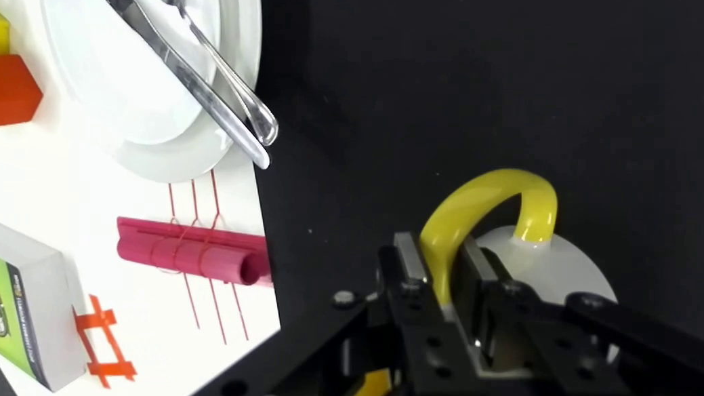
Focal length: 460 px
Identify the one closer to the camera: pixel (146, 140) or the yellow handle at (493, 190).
the yellow handle at (493, 190)

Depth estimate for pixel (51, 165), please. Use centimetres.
~48.0 centimetres

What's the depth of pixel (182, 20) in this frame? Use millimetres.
~310 millimetres

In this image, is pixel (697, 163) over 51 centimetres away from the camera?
no

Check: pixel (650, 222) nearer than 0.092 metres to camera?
no

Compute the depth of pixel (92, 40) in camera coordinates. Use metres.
~0.367 metres

